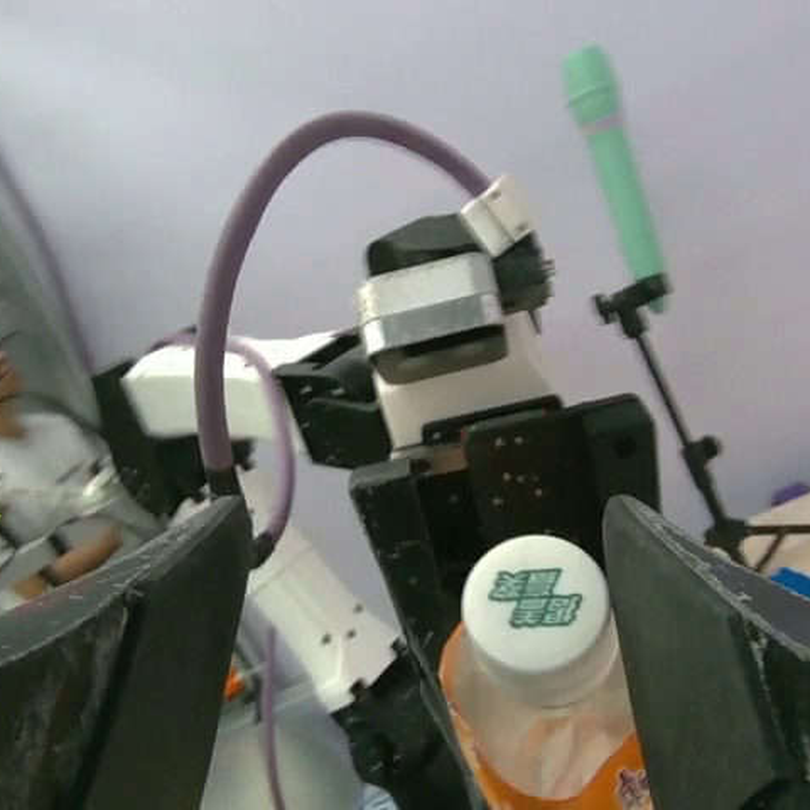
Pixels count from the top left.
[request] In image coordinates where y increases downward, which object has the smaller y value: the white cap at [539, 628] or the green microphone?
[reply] the green microphone
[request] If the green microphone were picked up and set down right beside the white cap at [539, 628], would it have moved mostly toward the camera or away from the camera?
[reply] toward the camera
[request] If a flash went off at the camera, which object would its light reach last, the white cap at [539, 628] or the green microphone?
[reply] the green microphone
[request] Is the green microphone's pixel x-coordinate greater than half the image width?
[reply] yes
